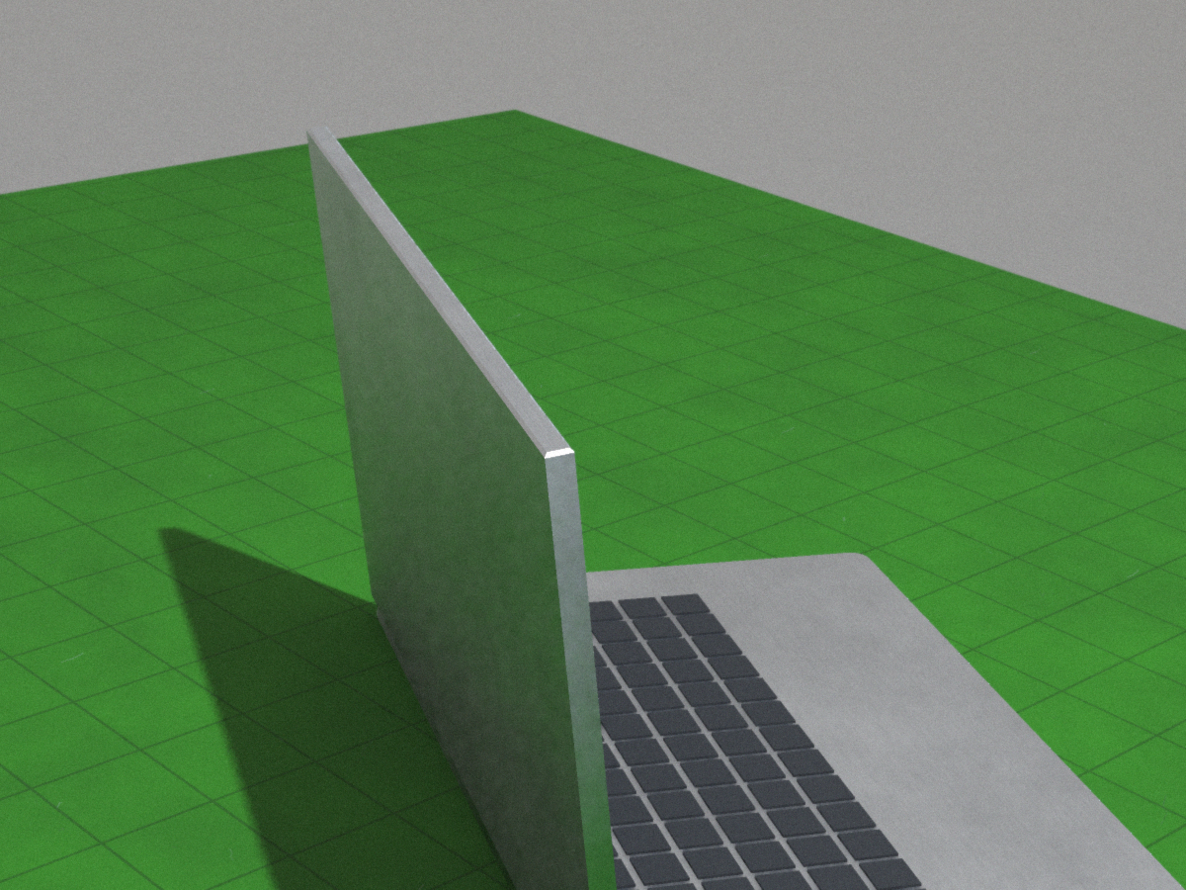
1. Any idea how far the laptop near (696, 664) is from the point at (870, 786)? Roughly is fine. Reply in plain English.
The Euclidean distance from the laptop near (696, 664) to the point at (870, 786) measures 11 cm.
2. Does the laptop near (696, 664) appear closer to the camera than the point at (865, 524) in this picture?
Yes
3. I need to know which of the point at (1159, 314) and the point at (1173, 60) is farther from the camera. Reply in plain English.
Ranking the point at (1159, 314) and the point at (1173, 60) by depth, the farther comes out as the point at (1173, 60).
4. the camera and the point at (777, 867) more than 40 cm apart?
Yes
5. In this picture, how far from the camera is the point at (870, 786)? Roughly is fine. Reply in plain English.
Seen from the camera, the point at (870, 786) lies at a depth of 84 cm.
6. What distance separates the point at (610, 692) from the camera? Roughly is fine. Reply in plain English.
The point at (610, 692) has a depth from the camera of 90 cm.
